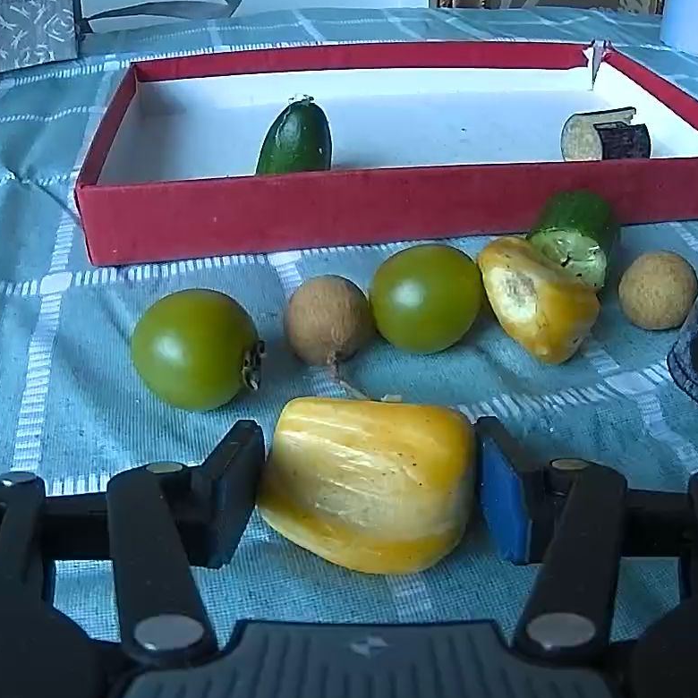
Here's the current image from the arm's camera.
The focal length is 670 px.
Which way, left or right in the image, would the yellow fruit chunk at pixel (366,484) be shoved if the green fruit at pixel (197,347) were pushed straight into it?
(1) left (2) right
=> 2
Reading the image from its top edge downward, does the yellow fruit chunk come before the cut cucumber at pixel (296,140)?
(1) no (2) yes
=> 1
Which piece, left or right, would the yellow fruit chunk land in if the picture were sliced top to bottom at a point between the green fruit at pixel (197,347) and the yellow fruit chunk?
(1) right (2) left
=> 1
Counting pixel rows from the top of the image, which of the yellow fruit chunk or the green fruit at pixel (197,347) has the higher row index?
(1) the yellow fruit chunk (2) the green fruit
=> 1
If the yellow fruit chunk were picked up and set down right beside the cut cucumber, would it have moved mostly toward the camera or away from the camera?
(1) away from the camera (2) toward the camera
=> 1
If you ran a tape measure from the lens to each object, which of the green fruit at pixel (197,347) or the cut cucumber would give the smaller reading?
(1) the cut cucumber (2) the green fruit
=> 2
